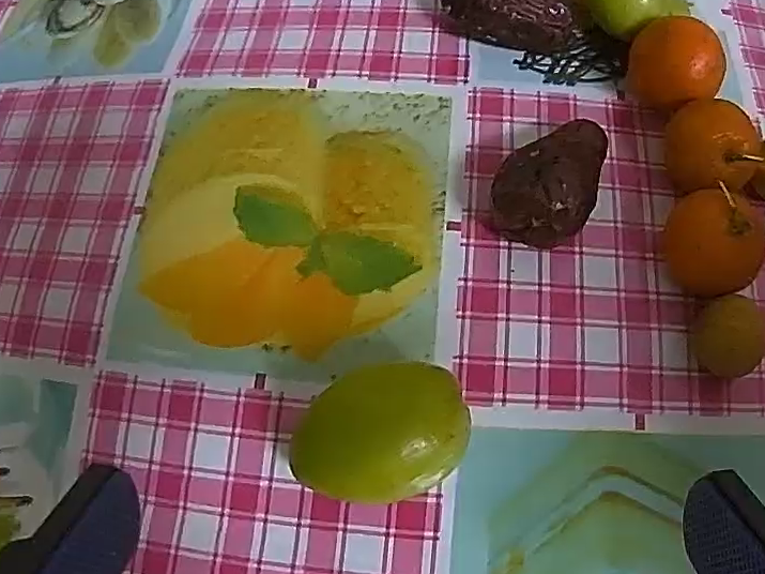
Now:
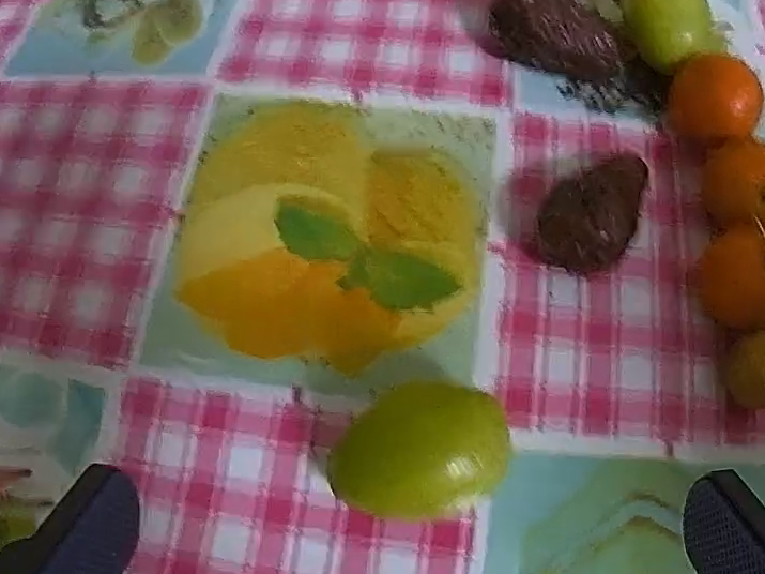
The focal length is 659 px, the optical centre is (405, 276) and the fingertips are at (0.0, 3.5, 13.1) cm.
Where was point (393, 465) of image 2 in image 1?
[354, 447]
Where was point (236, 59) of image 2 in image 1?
[195, 54]
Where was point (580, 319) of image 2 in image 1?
[542, 293]
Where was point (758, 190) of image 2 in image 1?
[721, 151]
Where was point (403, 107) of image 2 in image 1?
[358, 90]
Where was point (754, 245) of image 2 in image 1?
[719, 208]
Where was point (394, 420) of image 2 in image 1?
[353, 402]
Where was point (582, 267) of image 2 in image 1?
[541, 240]
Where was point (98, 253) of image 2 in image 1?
[66, 254]
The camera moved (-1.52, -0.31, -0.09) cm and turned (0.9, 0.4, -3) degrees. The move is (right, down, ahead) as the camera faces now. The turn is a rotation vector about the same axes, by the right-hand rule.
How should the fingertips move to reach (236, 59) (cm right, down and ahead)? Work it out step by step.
Match in image 1: (195, 54)
Lens distortion: too large to triangulate
Estimated depth ≈ 26.0 cm
Right of the camera ≈ -7.1 cm
Down from the camera ≈ -9.1 cm
From the fingertips = (right, down, depth) − fingertips = (-7.1, -9.1, 26.0) − (0.0, 3.5, 13.1) = (-7.1, -12.6, 12.9) cm
Between the fingers? no
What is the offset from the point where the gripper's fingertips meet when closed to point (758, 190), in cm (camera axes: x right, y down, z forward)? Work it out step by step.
Match in image 1: (721, 151)
Lens distortion: too large to triangulate
Estimated depth ≈ 20.4 cm
Right of the camera ≈ 12.3 cm
Down from the camera ≈ -3.0 cm
From the fingertips = (right, down, depth) − fingertips = (12.3, -3.0, 20.4) − (0.0, 3.5, 13.1) = (12.3, -6.5, 7.3) cm
Between the fingers? no
